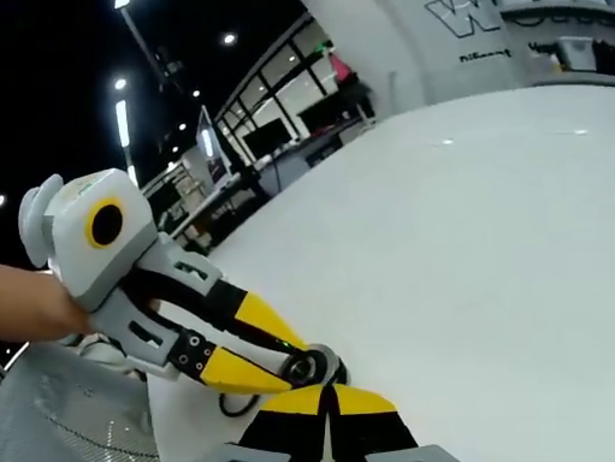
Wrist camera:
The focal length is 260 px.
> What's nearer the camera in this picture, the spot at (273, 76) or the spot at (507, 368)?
The spot at (507, 368) is closer.
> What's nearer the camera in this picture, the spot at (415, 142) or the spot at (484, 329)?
The spot at (484, 329) is closer.
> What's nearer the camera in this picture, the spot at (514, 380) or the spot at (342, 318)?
The spot at (514, 380) is closer.
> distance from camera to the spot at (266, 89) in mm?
The depth is 3288 millimeters.
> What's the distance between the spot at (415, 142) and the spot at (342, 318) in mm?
About 445 millimeters apart.
